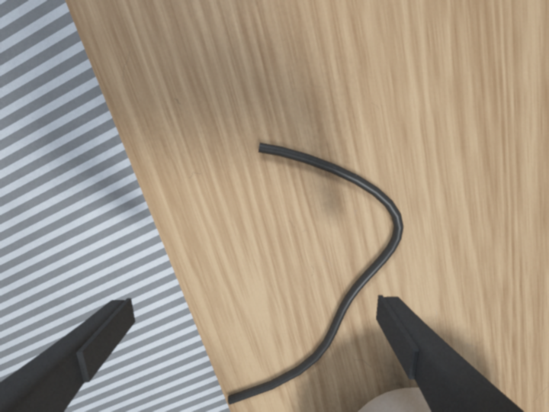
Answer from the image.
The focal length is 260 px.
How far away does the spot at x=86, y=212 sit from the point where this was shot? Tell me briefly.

Approximately 15.6 centimetres.

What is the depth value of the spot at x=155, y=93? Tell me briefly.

I'd estimate 13.9 centimetres.

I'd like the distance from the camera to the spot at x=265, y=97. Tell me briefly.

About 14.0 centimetres.

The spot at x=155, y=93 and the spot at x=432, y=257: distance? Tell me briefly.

roughly 18.8 centimetres

